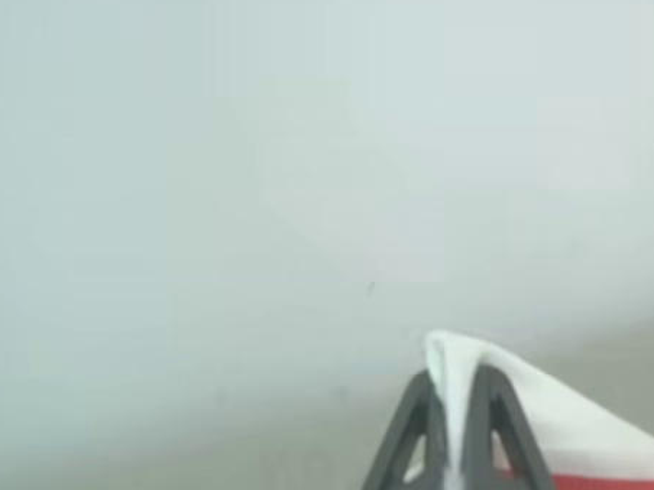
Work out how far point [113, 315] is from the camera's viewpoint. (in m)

The z-distance from the camera to point [113, 315] is 0.49 metres.

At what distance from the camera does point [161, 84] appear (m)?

In camera coordinates, point [161, 84] has a depth of 0.45 metres.

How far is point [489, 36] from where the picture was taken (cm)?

In this image, the depth of point [489, 36] is roughly 49 centimetres.

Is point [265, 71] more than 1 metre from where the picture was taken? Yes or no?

no

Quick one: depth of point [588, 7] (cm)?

Looking through the camera, point [588, 7] is about 50 centimetres away.

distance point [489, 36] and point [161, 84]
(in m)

Point [161, 84] lies at a distance from point [489, 36] of about 0.21 metres.

